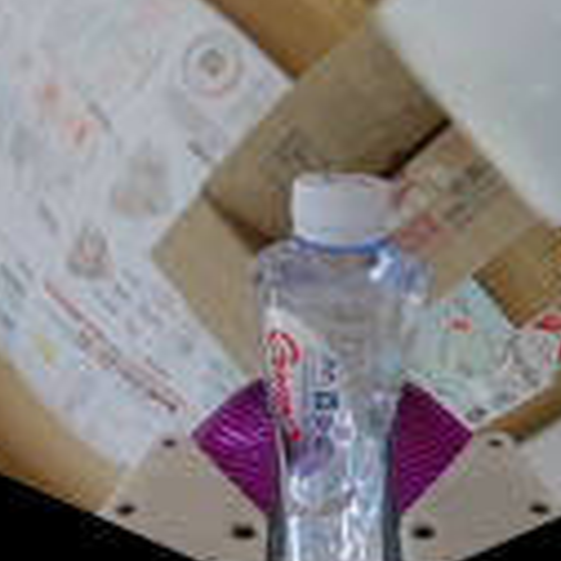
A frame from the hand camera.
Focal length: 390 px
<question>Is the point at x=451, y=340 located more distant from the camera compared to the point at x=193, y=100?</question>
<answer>yes</answer>
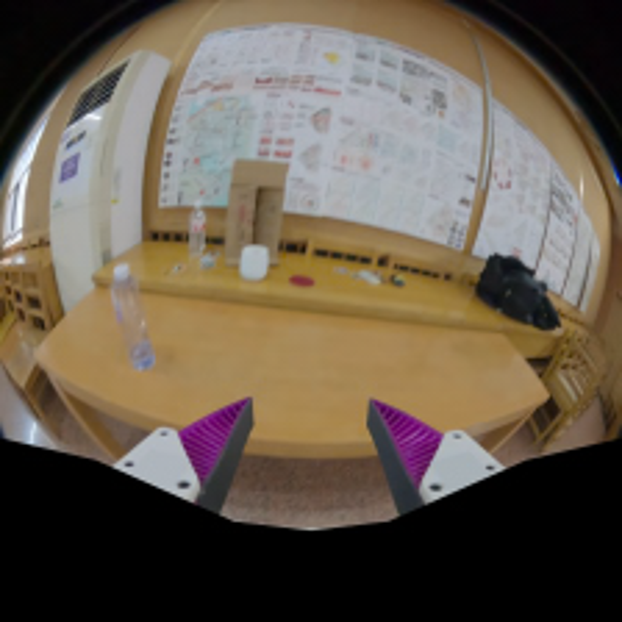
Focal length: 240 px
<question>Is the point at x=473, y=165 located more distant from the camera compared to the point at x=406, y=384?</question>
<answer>yes</answer>
